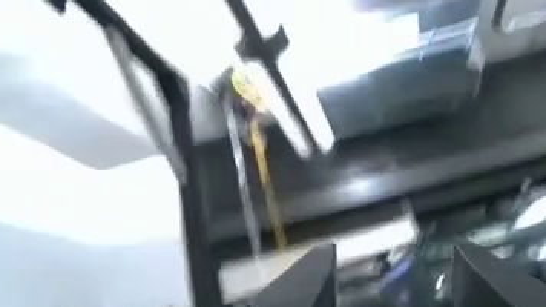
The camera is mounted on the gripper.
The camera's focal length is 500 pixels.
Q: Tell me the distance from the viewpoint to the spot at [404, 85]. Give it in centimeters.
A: 299.1 centimeters.
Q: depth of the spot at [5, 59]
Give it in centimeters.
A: 234.4 centimeters.
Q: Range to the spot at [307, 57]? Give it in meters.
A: 2.632 meters.
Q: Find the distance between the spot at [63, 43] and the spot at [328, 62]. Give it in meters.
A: 1.245 meters.
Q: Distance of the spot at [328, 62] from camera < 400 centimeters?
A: Yes.
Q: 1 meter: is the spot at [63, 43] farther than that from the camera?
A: Yes.
